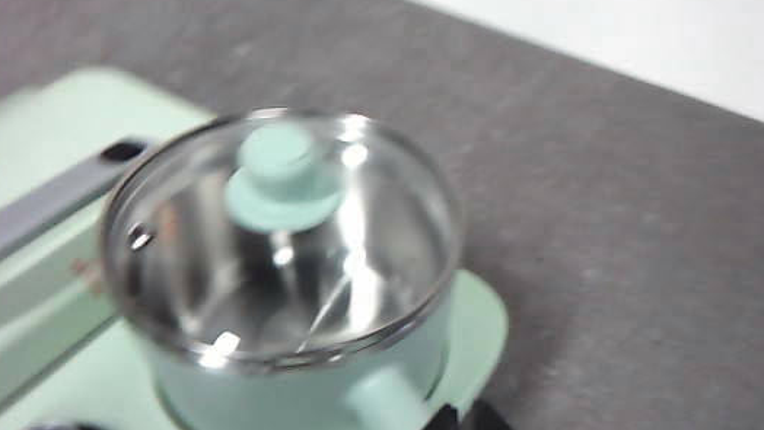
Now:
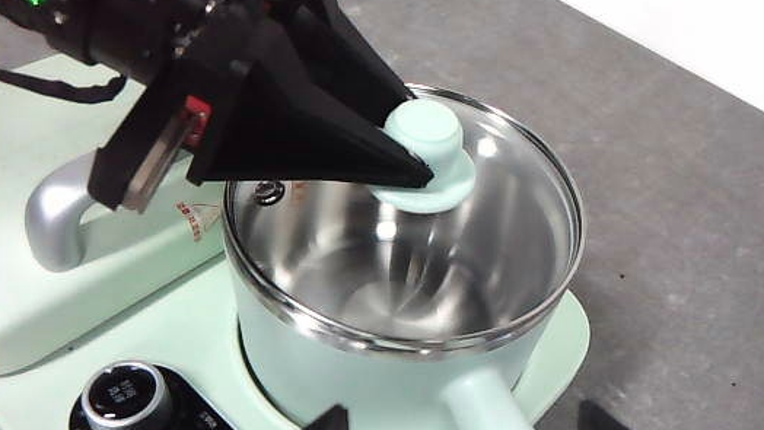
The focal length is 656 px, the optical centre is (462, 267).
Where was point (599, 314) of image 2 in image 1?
[522, 299]
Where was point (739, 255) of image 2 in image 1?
[647, 222]
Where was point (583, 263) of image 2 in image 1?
[500, 254]
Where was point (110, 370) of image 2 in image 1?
out of view
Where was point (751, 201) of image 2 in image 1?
[652, 169]
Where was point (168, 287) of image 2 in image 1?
[75, 348]
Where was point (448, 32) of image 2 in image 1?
[339, 56]
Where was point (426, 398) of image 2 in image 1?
[339, 405]
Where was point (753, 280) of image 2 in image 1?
[662, 243]
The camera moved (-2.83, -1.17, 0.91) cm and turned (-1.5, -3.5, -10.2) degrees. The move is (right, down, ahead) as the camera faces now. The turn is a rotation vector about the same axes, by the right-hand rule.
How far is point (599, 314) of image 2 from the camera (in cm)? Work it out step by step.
In image 1: (522, 299)
Lens distortion: small
Corrected for the turn = (522, 299) rotated by (1.5, 3.5, 10.2) degrees = (557, 296)
Disparity in x = 557 - 599 = -42 px
Pixels from centre = 557 - 462 = 95 px
Depth = (focal length * move right - pixels from centre * move ahead) / disparity = (656 * (-2.83) - 95 * 0.91) / (-42) = (-1856.48 - 86.45) / (-42) = -1942.93 / (-42) = 46.3 cm
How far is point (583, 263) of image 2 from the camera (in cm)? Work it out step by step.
In image 1: (500, 254)
Lens distortion: small
Corrected for the turn = (500, 254) rotated by (1.5, 3.5, 10.2) degrees = (543, 247)
Disparity in x = 543 - 583 = -40 px
Pixels from centre = 543 - 462 = 81 px
Depth = (focal length * move right - pixels from centre * move ahead) / disparity = (656 * (-2.83) - 81 * 0.91) / (-40) = (-1856.48 - 73.71) / (-40) = -1930.19 / (-40) = 48.3 cm
